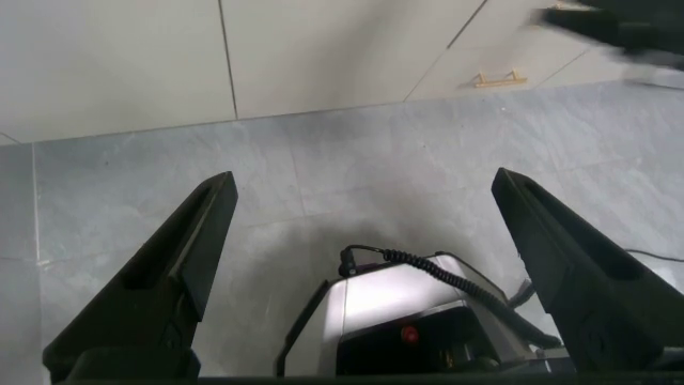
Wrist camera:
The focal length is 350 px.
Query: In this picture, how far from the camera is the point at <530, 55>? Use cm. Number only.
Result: 84.0
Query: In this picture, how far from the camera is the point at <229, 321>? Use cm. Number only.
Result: 73.7
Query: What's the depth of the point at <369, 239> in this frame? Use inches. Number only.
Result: 33.1
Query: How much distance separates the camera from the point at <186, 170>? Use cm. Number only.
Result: 75.1
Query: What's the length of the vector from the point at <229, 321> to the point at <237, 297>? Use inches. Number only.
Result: 2.0
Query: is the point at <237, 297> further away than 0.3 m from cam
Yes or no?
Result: yes
